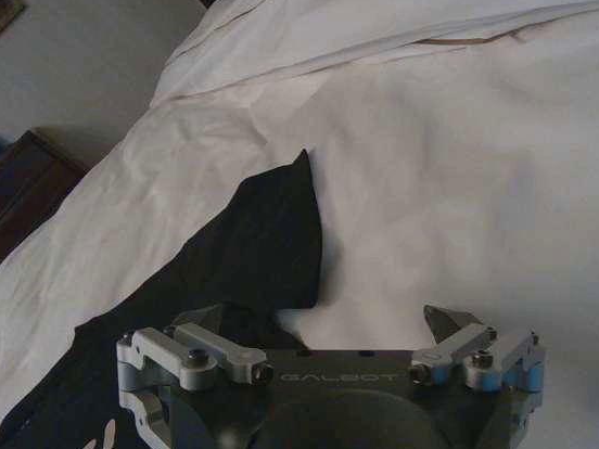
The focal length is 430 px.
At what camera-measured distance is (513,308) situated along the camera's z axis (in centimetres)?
20.6

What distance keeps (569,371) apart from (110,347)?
1.470ft

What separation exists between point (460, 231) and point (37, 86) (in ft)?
11.466

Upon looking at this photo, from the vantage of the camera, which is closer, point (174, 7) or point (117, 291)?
point (117, 291)

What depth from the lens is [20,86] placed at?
2935 millimetres

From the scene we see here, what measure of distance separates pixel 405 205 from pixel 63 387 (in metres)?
0.436

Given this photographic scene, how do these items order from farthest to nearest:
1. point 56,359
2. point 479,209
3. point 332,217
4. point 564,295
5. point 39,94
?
point 39,94, point 56,359, point 332,217, point 479,209, point 564,295

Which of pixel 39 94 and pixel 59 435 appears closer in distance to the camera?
pixel 59 435

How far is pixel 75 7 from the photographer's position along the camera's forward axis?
2.969 meters

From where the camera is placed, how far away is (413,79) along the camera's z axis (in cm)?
38.7

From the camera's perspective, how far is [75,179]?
277.8 cm

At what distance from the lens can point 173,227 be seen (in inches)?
23.07

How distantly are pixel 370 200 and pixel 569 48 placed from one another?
0.531 ft

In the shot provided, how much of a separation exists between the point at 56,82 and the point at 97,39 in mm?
429

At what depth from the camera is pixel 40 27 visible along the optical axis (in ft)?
9.535

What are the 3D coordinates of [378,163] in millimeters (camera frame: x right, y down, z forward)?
(64, -50, 342)

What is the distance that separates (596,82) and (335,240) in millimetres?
190

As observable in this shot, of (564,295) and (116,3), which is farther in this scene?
(116,3)

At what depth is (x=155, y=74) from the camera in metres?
3.278

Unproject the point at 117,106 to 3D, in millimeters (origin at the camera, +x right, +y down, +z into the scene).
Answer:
(-1392, -903, 3241)

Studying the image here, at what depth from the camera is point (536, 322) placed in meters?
0.196

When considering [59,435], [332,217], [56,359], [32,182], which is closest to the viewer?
[332,217]

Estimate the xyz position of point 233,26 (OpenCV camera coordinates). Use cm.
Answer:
(-11.4, -34.4, 72.8)
